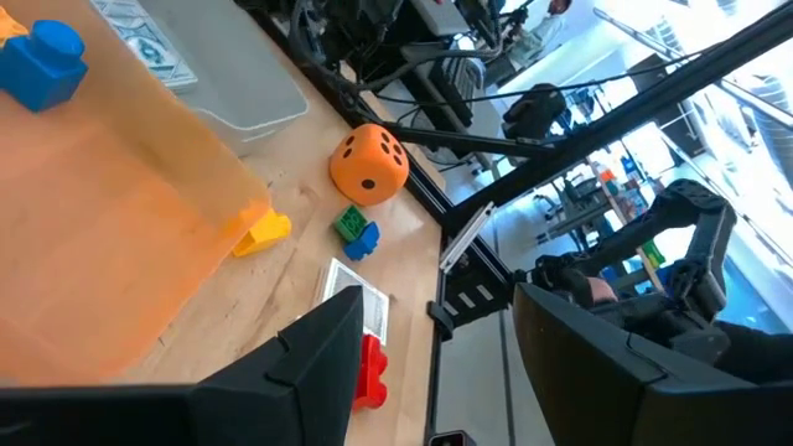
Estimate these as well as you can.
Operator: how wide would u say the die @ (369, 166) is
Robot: 10.0 cm
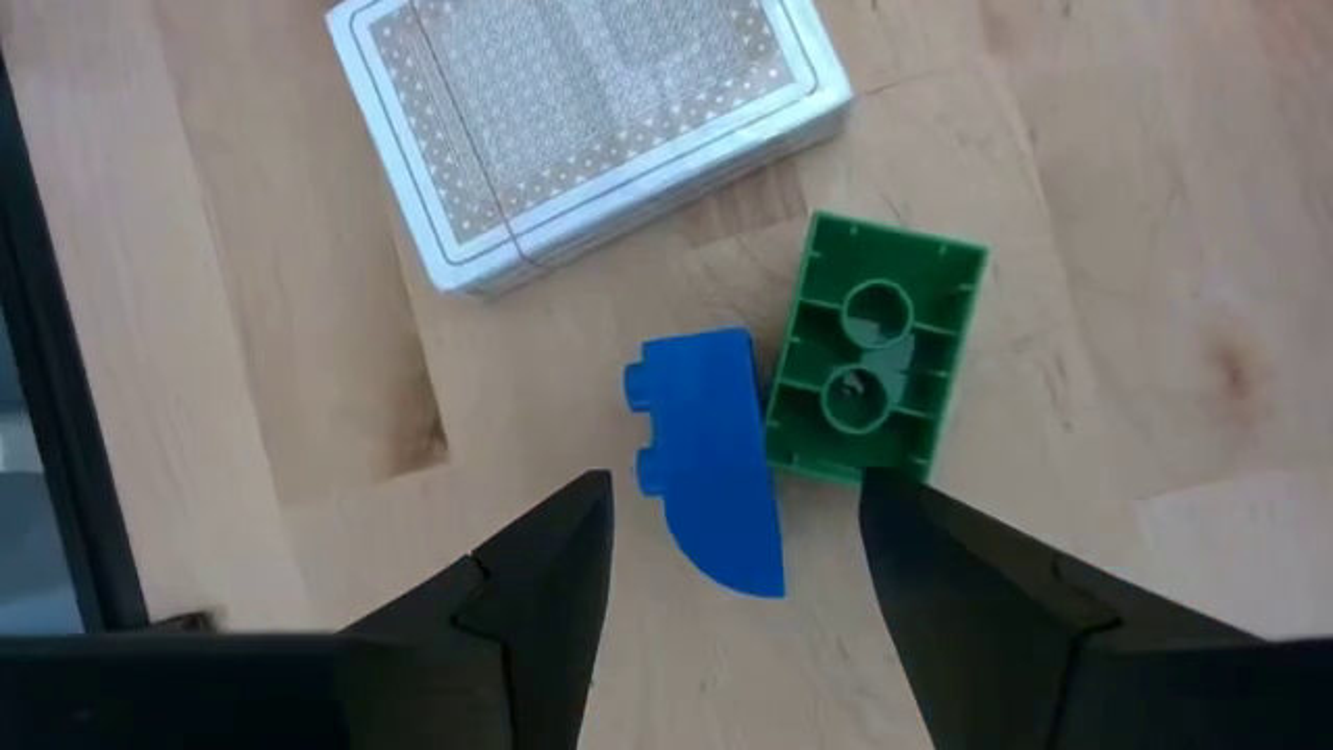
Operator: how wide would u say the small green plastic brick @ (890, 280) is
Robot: 3.0 cm
